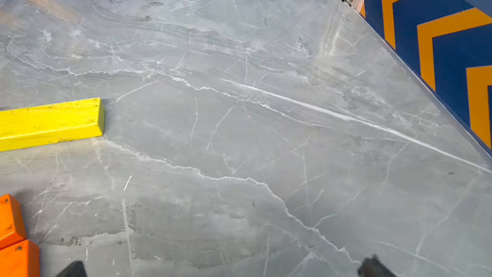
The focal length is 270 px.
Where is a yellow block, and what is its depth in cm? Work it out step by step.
Position in the image: (36, 126)
Edges: (34, 107), (40, 144)
Size in the image = √((40 − 34)² + (144 − 107)²) = 37 px
Physical size ≈ 3.1 cm
Distance from the camera = focal length × physical size ÷ size in the image = 270 × 3.1 ÷ 37 = 22.6 cm
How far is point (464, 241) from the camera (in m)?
0.178
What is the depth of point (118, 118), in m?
0.239
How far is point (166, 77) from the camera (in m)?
0.274
